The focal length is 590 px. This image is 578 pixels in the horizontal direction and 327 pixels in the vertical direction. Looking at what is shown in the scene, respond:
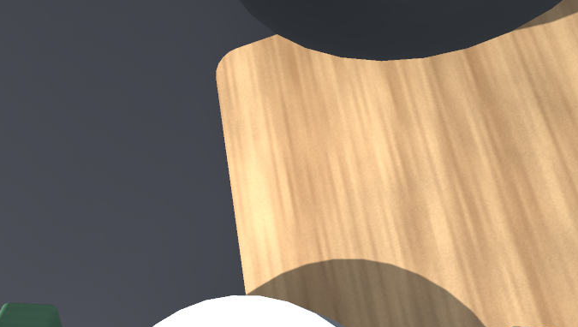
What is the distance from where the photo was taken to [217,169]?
0.243 meters

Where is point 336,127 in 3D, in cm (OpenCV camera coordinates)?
(1.9, -1.4, 22.9)

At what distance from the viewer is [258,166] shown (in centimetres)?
23.4

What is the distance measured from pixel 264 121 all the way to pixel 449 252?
89 millimetres

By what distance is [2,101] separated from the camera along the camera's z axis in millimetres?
296

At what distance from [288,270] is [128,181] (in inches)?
3.34

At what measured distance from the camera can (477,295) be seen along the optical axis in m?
0.192

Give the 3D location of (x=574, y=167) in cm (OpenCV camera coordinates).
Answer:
(9.5, 0.1, 19.5)

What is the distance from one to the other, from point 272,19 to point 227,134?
5.0 centimetres

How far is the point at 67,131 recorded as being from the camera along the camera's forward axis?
0.905 ft

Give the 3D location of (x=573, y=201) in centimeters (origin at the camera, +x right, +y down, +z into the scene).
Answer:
(9.3, 1.2, 19.2)

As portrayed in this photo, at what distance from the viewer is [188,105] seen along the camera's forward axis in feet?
0.847

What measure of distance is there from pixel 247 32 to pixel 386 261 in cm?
12.0

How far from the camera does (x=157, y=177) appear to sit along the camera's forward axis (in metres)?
0.251

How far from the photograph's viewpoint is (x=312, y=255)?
21.5 centimetres

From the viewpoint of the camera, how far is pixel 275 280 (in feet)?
0.709
